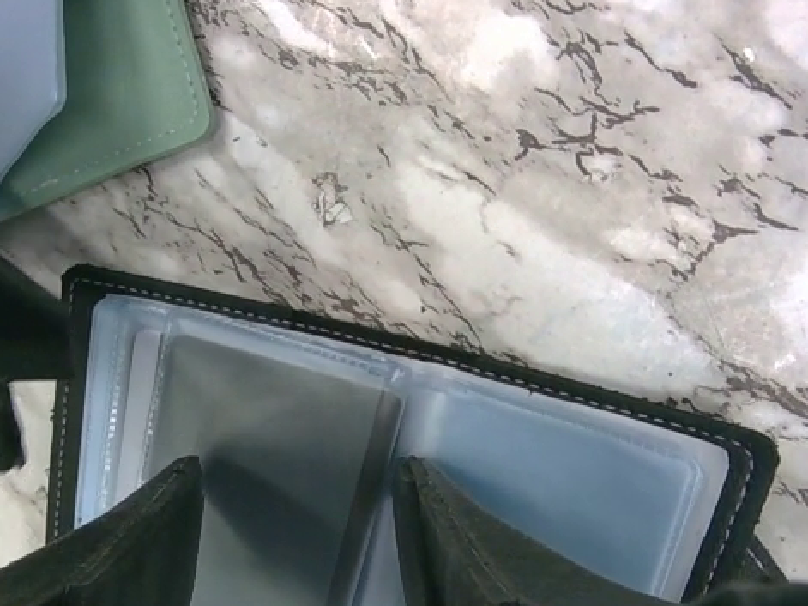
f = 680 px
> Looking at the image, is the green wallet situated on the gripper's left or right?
left
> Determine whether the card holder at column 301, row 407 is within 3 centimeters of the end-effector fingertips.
Yes
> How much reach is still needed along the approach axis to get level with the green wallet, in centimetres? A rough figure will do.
6
